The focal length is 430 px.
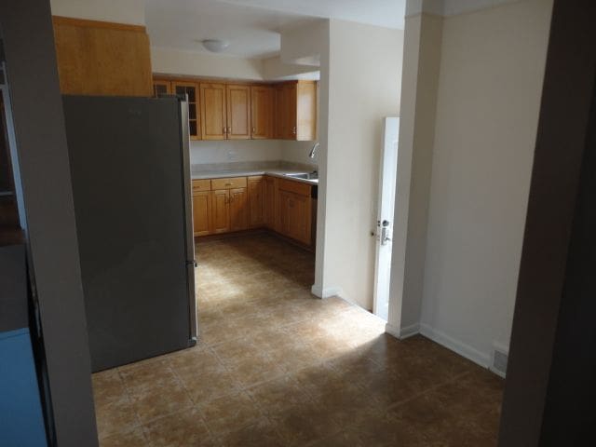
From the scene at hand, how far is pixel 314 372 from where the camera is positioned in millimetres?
2816

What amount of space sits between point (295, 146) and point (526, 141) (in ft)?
14.0

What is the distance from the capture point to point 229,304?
12.7 feet

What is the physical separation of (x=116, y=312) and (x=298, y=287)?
6.26 ft

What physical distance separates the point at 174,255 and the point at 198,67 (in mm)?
3265

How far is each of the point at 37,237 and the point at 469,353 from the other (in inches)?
108

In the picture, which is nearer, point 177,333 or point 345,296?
point 177,333

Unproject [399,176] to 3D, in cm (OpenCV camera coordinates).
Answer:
(72, -34, 309)

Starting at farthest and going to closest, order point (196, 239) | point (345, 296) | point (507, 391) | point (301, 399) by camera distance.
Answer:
point (196, 239), point (345, 296), point (301, 399), point (507, 391)

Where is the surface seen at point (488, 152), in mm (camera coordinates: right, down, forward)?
(1200, -449, 2732)

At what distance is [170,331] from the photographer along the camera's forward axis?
3018 mm

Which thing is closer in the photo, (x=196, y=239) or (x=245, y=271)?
(x=245, y=271)

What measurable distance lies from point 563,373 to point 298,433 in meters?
1.52

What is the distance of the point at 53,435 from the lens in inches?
70.4

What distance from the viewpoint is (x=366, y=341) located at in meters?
3.23

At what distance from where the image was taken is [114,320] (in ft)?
9.16

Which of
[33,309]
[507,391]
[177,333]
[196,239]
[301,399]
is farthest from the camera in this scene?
[196,239]

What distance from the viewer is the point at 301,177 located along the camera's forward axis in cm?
598

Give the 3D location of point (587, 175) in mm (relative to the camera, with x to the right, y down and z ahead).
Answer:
(644, -107, 965)

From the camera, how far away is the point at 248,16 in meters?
3.52

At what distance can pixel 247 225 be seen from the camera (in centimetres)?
612

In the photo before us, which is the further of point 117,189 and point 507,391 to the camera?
point 117,189

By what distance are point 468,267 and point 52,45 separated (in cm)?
267
